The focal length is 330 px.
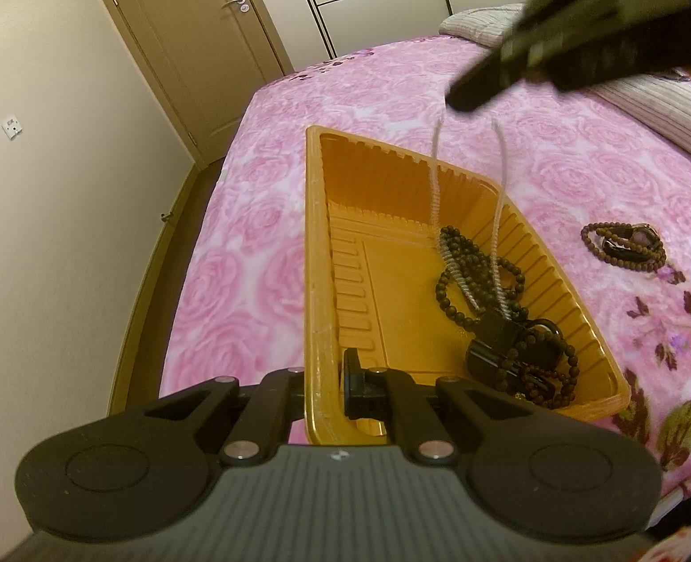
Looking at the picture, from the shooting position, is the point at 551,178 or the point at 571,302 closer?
the point at 571,302

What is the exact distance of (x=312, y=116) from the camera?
0.68 metres

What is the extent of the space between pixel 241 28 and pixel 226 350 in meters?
2.06

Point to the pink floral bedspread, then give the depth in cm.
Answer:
[241,242], 42.1 cm

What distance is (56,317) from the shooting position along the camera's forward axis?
2.688 feet

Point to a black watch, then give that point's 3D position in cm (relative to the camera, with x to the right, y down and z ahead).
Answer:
[537, 352], at (12.4, 4.7, 18.7)

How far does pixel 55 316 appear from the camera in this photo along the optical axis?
32.15 inches

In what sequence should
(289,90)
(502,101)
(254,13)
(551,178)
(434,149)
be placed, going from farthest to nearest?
(254,13) > (289,90) > (502,101) > (434,149) > (551,178)

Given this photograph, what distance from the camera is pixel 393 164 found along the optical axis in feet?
0.95

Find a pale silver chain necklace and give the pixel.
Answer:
[434,185]

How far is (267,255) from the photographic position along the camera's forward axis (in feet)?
1.27

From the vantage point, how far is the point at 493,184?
30.8cm

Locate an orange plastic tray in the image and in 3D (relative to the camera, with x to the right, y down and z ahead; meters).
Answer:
(321, 242), at (-0.012, -0.019, 0.165)

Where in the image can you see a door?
[205,58]

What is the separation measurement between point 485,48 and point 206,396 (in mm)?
1138

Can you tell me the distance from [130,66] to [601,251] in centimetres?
233.9

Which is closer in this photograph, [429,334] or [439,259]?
[429,334]

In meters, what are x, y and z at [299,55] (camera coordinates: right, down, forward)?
(-0.284, -1.401, 1.713)

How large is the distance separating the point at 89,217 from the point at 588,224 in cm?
156.4

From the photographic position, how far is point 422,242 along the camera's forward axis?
29.8 cm

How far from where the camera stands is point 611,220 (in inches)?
11.12

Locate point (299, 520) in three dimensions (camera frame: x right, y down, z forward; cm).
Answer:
(-0.7, 3.6, 4.0)
